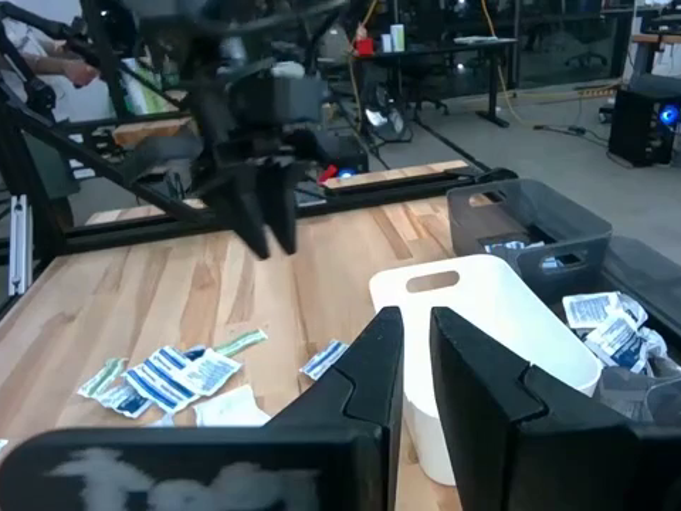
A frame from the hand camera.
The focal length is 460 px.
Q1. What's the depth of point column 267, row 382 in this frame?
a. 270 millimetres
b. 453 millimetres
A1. b

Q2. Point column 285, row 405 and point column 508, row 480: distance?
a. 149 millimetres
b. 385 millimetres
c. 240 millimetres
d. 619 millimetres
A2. b

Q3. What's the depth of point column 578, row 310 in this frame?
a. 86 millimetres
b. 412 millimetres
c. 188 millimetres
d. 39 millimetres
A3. b

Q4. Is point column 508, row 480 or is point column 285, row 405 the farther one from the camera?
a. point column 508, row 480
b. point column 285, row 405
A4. b

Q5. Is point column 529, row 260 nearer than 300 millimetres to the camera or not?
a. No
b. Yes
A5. a

